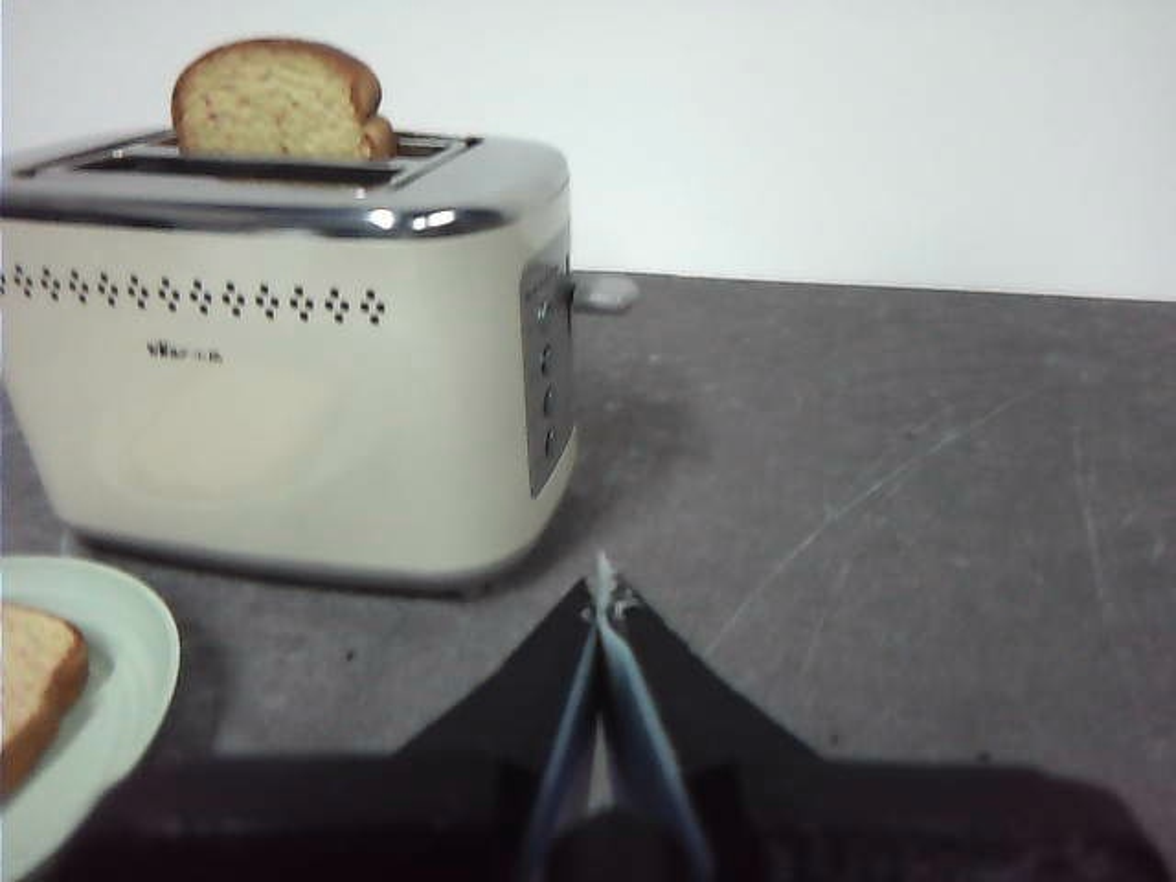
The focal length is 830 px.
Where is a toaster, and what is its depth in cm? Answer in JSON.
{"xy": [283, 366], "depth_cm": 31.8}
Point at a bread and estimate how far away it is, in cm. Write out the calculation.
Pixel: (254, 96)
Opposite edges: (173, 93), (379, 102)
Size in pixels = √((379 - 173)² + (102 - 93)²) = 206 px
True size ≈ 9.3 cm
Distance from the camera = focal length × true size / size in pixels = 830 × 9.3 / 206 = 37.5 cm
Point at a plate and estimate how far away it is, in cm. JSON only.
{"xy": [124, 620], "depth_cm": 34.8}
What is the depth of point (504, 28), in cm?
70.7
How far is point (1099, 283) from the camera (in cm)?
72.5
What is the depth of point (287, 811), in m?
0.053
